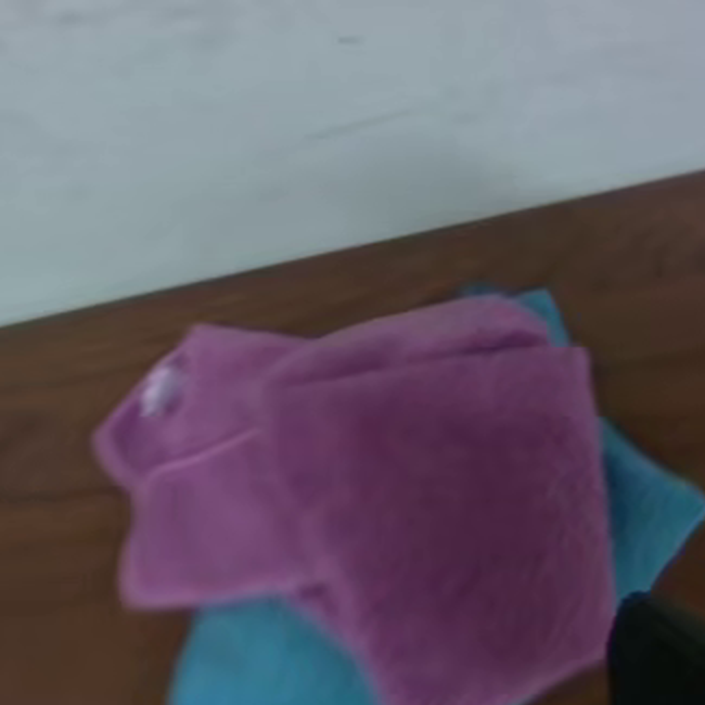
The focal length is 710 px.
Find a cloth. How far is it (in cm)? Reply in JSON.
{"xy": [406, 452], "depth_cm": 25.3}
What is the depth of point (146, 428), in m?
0.327
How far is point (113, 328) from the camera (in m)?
0.375
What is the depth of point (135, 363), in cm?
35.9
